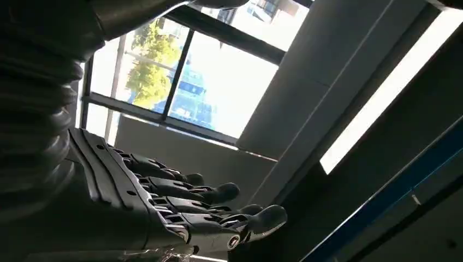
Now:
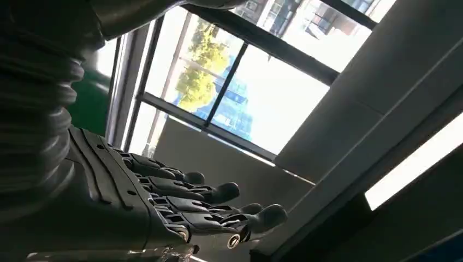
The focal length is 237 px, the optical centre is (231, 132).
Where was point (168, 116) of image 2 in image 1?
[122, 115]
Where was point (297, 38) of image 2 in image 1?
[245, 22]
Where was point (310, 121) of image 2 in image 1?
[266, 101]
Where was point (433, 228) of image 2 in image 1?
[380, 182]
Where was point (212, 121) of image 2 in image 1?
[169, 115]
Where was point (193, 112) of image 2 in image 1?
[151, 108]
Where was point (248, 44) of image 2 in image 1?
[196, 32]
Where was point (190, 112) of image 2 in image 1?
[147, 108]
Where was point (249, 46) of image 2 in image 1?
[195, 33]
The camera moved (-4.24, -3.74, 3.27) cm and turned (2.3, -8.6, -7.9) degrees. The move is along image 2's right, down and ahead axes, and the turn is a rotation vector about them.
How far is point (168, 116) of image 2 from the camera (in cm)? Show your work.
Same point in image 1: (122, 115)
Lens distortion: small
Corrected for the turn = (122, 115) rotated by (-2.3, 8.6, 7.9) degrees = (165, 114)
Parallax in x = 165 − 168 = -3 px, too small to triangulate
Depth by eye ≈ 304.0 cm
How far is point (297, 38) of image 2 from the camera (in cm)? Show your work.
Same point in image 1: (245, 22)
Lens distortion: small
Corrected for the turn = (245, 22) rotated by (-2.3, 8.6, 7.9) degrees = (295, 36)
Parallax in x = 295 − 297 = -2 px, too small to triangulate
Depth by eye ≈ 250.6 cm
